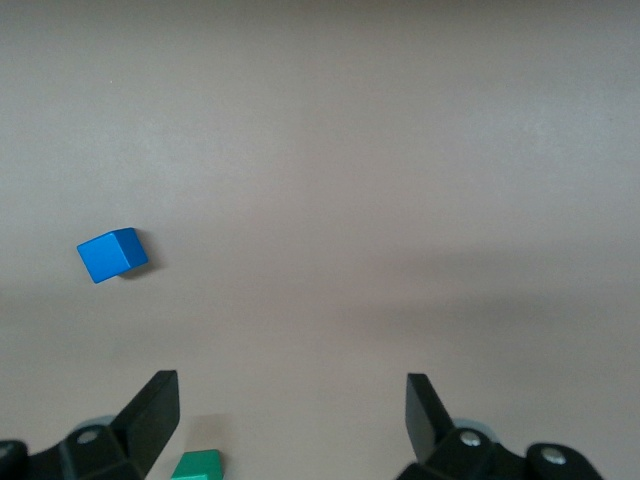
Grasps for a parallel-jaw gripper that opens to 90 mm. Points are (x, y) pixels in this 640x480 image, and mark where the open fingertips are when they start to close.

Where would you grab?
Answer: [[88, 235], [145, 271]]

